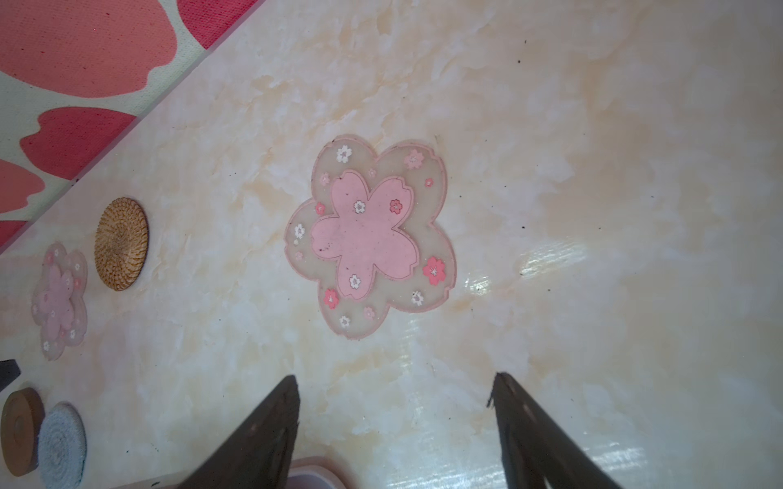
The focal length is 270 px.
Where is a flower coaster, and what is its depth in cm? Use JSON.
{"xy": [365, 241], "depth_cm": 22.2}
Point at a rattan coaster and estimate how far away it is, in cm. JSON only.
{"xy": [120, 236], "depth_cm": 33.9}
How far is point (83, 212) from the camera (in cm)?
38.6
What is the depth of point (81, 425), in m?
0.35
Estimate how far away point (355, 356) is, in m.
0.22
